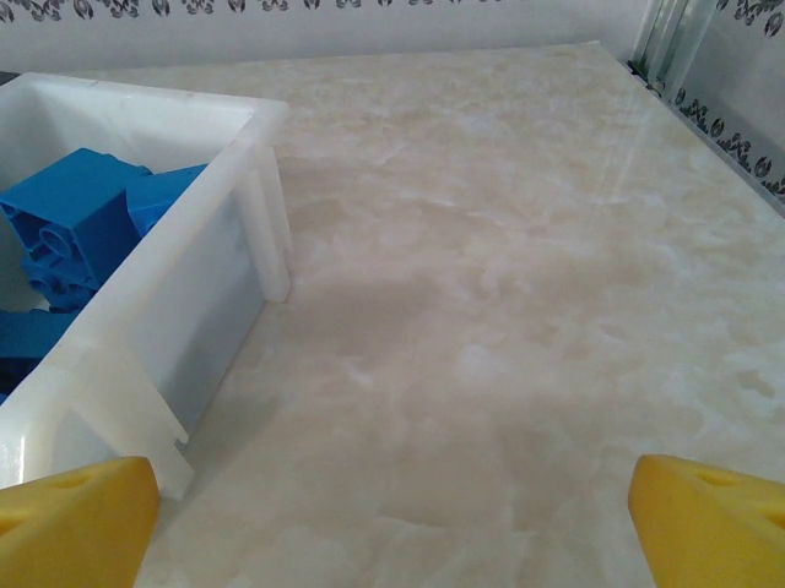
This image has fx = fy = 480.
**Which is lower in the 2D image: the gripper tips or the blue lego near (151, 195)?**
the gripper tips

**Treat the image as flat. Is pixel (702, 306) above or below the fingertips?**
above

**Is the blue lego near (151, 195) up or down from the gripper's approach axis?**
up

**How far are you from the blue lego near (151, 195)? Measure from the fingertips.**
13.1 centimeters

